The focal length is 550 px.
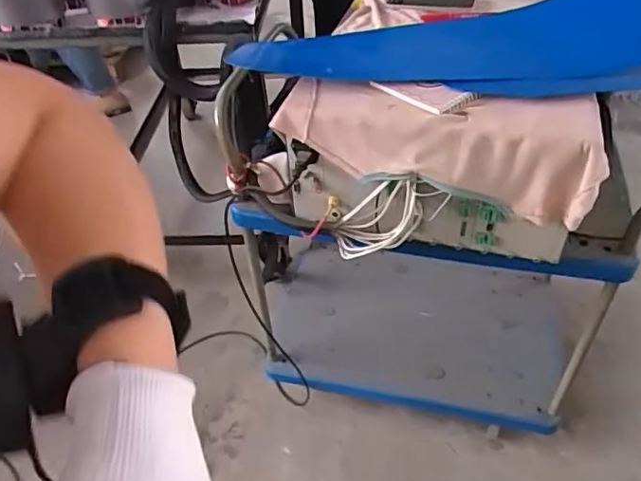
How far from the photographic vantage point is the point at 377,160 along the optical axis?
0.79 m

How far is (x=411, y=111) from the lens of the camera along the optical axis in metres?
0.77

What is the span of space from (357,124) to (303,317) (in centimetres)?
86.0

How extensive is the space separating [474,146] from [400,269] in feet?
2.73

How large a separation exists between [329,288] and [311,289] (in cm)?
5.5

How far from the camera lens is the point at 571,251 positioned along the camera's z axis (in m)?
0.89

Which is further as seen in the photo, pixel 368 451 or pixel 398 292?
pixel 398 292

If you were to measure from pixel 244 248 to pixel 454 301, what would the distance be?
2.012 ft

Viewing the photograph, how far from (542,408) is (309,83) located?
90.5 centimetres

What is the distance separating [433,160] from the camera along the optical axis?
0.76m

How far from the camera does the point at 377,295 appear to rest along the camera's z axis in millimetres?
1531

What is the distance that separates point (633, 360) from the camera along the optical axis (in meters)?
1.57

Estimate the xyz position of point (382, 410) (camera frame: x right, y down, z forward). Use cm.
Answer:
(15.8, 42.7, 139.0)

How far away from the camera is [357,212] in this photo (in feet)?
2.85

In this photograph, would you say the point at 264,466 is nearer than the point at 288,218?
No

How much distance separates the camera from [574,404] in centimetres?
137.4

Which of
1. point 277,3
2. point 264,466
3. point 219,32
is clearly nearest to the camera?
point 219,32

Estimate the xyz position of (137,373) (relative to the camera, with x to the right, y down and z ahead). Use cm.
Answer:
(-6.8, 4.9, 20.6)

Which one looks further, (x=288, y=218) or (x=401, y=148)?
(x=288, y=218)

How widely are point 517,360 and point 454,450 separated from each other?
0.871ft

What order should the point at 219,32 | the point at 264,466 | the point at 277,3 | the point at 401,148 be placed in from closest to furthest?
the point at 401,148
the point at 219,32
the point at 264,466
the point at 277,3

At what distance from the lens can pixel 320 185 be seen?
87.9cm

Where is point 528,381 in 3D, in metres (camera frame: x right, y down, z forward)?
(0.489, 0.331, 1.285)
